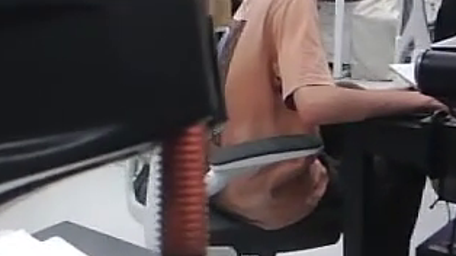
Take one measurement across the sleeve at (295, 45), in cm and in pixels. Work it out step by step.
Physical size ≈ 9.4 cm
Opposite edges: (276, 50), (321, 40)
Size in the image = √((321 − 276)² + (50 − 40)²) = 46 px
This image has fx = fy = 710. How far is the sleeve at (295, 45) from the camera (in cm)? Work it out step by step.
Distance = focal length × physical size / size in the image = 710 × 9.4 / 46 = 145.1 cm
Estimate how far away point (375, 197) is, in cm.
153.8
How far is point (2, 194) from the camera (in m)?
0.127
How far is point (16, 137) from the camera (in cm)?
12.0
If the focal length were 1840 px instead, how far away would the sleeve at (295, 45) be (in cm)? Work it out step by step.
Distance = focal length × physical size / size in the image = 1840 × 9.4 / 46 = 376.0 cm
